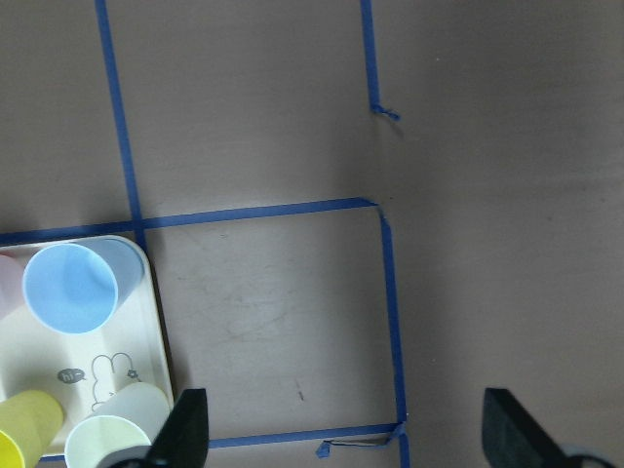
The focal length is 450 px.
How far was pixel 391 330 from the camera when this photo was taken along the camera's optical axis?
18.02 inches

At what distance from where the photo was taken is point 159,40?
41.5 centimetres

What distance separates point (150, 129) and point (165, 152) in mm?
25

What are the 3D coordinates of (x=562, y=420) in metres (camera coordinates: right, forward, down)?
(0.260, 0.473, 0.194)

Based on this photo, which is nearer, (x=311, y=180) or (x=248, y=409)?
(x=311, y=180)

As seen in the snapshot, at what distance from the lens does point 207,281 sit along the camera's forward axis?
1.477 ft

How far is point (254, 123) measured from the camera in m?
0.426

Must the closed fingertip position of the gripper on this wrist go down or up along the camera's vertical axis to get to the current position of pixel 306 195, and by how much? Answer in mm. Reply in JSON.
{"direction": "up", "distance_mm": 97}

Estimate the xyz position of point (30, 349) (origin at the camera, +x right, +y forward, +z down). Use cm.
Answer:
(-28.9, 46.0, 11.6)

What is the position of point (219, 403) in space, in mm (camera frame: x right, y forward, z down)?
(-98, 470, 174)

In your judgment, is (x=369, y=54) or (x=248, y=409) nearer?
(x=369, y=54)

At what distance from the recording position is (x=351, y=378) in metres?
0.466

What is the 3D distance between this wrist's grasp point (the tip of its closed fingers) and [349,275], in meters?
0.290

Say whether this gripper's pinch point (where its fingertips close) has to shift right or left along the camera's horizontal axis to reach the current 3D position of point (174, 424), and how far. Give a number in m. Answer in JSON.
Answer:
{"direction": "left", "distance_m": 0.050}

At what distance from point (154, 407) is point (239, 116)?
0.285 meters

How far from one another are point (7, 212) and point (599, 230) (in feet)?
1.899

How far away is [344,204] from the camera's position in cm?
43.8

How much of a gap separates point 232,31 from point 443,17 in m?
0.193

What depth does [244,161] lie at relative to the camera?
17.00 inches

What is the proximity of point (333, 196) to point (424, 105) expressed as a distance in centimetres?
12.0

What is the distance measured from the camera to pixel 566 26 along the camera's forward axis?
0.414 m

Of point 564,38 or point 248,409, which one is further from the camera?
point 248,409

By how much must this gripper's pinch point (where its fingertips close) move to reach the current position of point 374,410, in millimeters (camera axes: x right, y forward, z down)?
(51, 311, 125)

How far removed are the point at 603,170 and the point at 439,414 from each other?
29.3cm

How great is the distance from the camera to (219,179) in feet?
1.426
